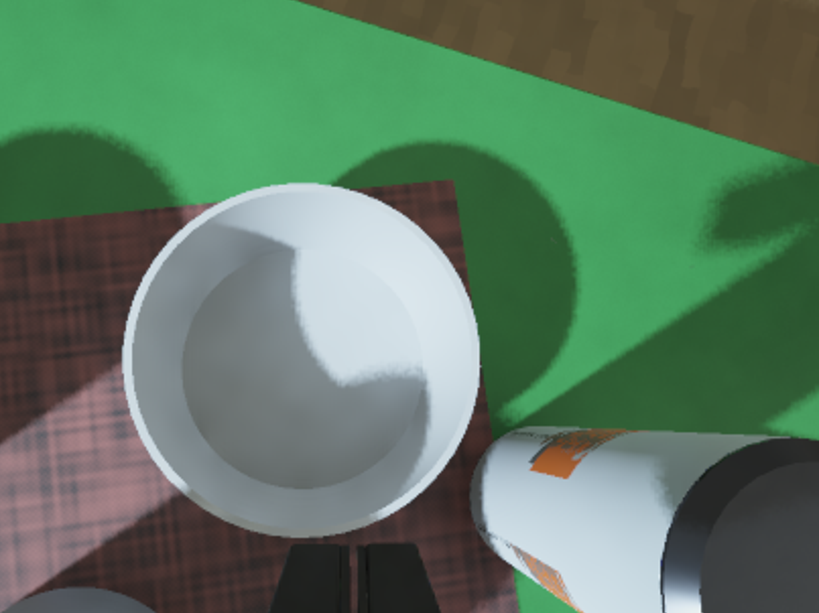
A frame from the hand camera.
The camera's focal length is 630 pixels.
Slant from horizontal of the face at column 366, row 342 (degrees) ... 0
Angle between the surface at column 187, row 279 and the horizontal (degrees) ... 81
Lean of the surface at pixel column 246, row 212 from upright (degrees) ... 6
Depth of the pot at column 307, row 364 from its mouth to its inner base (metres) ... 0.045
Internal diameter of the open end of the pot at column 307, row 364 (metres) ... 0.103
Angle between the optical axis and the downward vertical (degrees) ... 14
